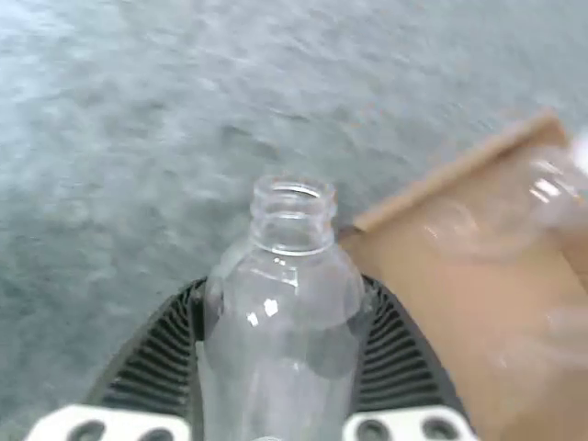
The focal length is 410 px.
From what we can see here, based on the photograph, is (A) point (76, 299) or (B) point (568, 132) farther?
(B) point (568, 132)

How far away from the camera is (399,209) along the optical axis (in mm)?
265

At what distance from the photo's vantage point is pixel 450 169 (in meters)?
0.283

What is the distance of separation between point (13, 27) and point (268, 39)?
6.13 inches

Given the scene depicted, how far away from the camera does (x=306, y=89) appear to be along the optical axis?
283 mm

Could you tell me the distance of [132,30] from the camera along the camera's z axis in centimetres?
26.3

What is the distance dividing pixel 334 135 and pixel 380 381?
21.0 centimetres

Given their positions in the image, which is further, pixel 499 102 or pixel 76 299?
pixel 499 102

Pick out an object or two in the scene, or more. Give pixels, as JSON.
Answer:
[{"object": "clear bottle", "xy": [286, 284]}]

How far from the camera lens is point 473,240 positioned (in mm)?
286

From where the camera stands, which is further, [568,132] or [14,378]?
[568,132]

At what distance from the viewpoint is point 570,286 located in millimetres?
294

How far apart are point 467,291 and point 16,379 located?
26.4 cm

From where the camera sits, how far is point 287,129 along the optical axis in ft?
0.888

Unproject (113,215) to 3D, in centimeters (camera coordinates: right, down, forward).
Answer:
(-10.5, -0.3, 23.1)

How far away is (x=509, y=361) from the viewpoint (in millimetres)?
270

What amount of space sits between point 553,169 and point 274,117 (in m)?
0.204

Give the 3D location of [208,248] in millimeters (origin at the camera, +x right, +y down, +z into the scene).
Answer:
(-54, 16, 238)
